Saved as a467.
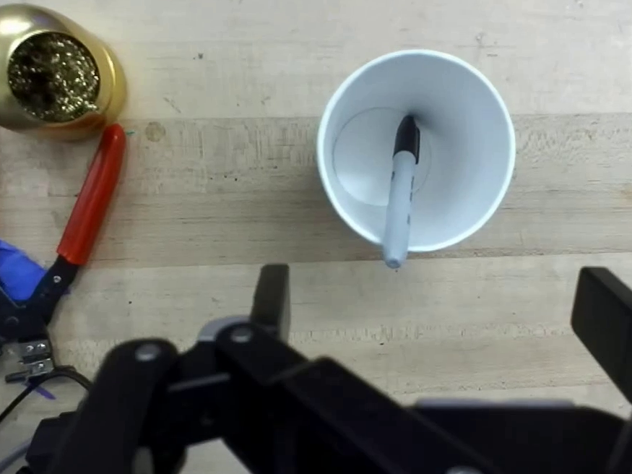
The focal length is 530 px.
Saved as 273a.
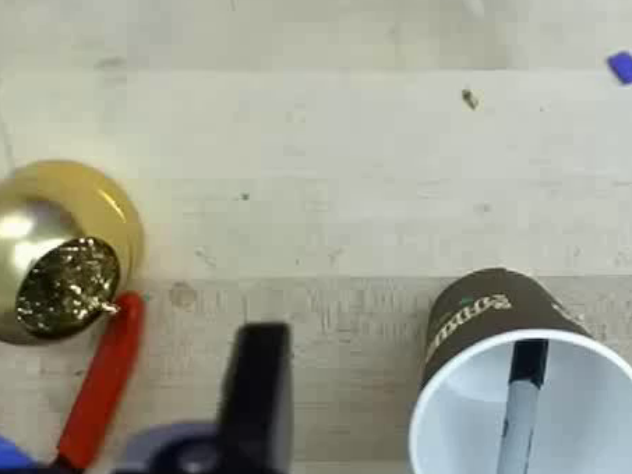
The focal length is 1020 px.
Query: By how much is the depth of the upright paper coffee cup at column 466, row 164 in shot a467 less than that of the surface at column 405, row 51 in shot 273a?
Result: 149 millimetres
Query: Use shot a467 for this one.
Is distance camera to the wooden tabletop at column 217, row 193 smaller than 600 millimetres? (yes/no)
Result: yes
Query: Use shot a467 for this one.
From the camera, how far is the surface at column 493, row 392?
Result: 361 millimetres
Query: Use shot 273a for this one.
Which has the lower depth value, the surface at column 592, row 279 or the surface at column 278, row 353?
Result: the surface at column 278, row 353
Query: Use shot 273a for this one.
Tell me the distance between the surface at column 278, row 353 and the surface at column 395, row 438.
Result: 348 millimetres
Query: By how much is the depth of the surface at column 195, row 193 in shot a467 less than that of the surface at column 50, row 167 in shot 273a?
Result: 96 millimetres
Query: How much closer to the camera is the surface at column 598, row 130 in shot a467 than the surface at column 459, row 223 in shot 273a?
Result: 107 millimetres
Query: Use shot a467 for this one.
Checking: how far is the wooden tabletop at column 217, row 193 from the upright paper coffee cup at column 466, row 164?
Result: 155 millimetres
